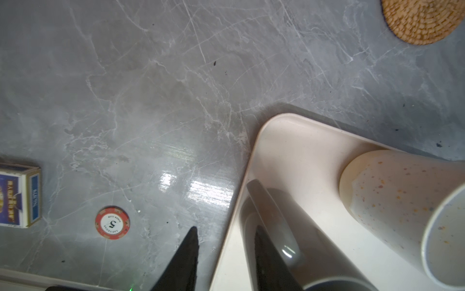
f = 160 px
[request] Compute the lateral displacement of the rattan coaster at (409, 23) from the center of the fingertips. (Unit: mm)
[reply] 207 mm right
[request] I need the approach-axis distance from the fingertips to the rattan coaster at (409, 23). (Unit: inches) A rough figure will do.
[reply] 6 in
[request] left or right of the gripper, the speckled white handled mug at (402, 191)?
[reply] right
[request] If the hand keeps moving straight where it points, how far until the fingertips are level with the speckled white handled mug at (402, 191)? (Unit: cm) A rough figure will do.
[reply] 4 cm
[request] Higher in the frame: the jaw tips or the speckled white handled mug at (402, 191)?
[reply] the speckled white handled mug at (402, 191)
